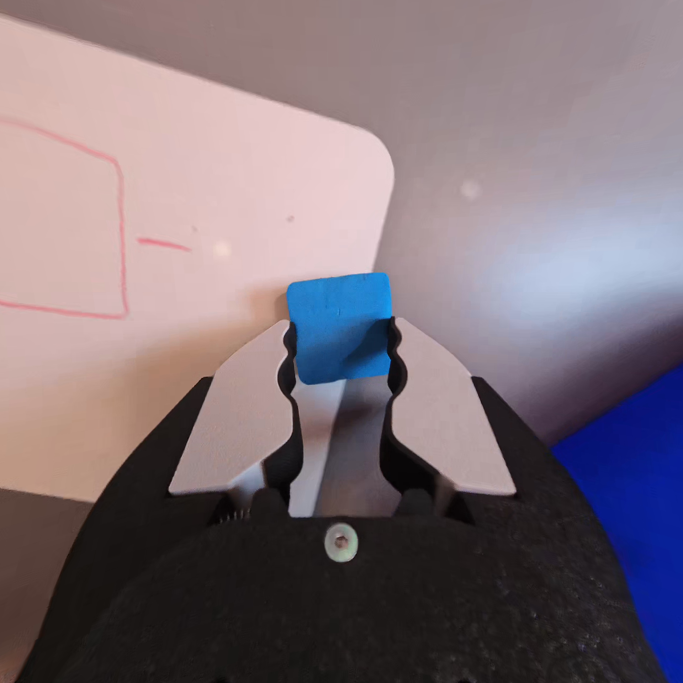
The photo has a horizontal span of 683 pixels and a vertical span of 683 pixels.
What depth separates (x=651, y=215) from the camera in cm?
16.0

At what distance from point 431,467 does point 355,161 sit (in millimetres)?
146

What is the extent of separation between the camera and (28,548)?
16.9 cm

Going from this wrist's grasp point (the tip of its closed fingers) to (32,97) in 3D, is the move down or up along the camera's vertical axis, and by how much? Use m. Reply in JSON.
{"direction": "up", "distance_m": 0.104}

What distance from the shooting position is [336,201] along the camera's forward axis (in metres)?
0.149

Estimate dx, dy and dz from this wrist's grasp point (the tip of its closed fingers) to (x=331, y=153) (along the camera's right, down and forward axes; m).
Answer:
(-0.005, -0.087, 0.001)

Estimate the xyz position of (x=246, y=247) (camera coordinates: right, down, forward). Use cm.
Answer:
(-4.9, -4.9, 14.9)

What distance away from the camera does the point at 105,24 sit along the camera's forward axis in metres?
0.130

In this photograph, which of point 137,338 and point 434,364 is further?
point 137,338

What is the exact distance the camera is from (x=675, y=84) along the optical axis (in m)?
0.149

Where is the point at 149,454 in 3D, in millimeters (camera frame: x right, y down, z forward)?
(-46, 27, 69)

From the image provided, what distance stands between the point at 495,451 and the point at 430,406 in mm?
19

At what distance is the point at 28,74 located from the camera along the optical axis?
0.131 m

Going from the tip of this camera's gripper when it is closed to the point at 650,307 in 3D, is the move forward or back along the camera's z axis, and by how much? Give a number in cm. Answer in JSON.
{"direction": "forward", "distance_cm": 2.5}

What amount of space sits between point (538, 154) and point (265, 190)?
144 mm

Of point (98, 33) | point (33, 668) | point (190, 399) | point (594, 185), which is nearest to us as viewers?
point (33, 668)

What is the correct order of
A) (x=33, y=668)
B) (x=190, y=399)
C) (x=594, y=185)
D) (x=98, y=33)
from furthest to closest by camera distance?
(x=594, y=185) → (x=98, y=33) → (x=190, y=399) → (x=33, y=668)

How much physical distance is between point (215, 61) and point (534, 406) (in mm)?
250

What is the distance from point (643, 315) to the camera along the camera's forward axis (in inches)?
6.69

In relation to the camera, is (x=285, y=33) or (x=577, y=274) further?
(x=577, y=274)

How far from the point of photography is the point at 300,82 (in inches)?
5.46

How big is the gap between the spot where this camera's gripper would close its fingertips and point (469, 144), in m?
0.115

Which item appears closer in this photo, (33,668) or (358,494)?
(33,668)

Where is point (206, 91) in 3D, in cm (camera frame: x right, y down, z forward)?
(-6.4, -11.9, 13.7)

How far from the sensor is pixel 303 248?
0.496 ft

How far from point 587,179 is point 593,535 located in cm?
18.1
